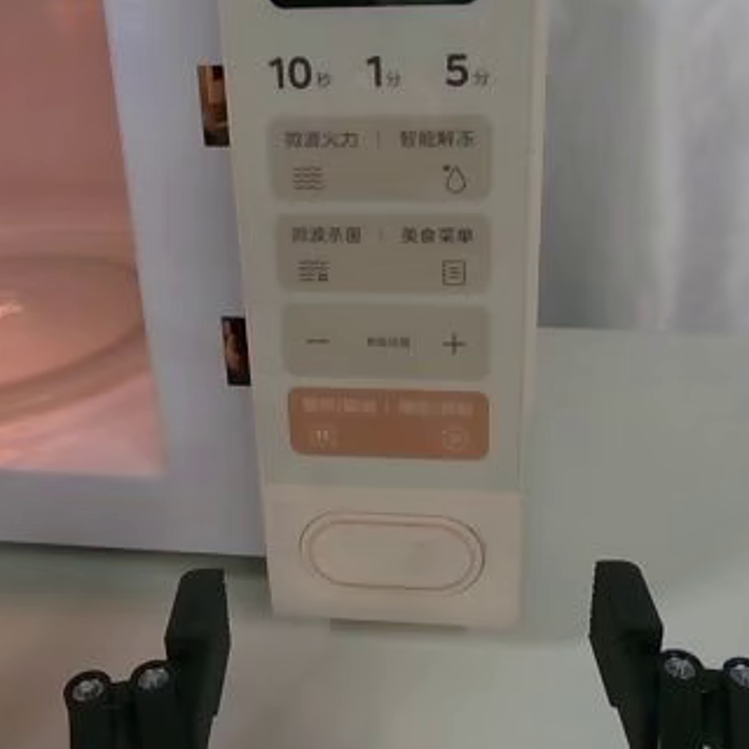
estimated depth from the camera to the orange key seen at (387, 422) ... 0.272 meters
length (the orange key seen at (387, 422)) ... 0.058 meters
